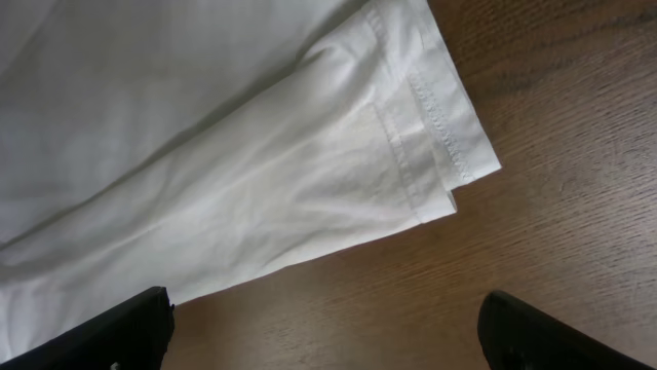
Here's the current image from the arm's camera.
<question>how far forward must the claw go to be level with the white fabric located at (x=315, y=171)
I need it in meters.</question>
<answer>0.117</answer>
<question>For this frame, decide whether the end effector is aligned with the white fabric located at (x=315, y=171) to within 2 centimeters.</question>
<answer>Yes</answer>
